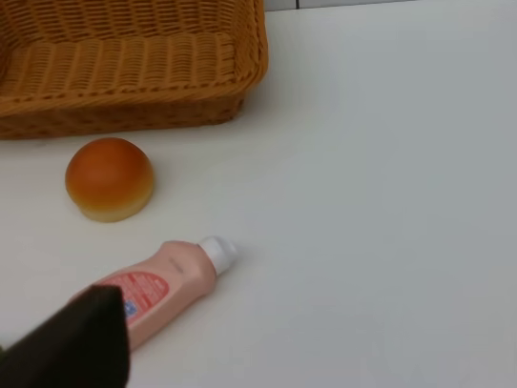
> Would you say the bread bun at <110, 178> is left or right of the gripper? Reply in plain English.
With the gripper as reference, the bread bun at <110, 178> sits to the left.
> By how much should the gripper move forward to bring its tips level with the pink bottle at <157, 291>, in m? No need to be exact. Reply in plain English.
Depth-wise, along the approach, the pink bottle at <157, 291> lies in front of the fingers by 0.23 m.
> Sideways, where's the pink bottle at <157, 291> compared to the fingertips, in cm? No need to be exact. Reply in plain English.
The sideways correction needed to align the end effector with the pink bottle at <157, 291> is 10 cm to the left.
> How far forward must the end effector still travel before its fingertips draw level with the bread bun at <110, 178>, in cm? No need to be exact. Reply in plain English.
Depth-wise, along the approach, the bread bun at <110, 178> lies in front of the fingers by 31 cm.
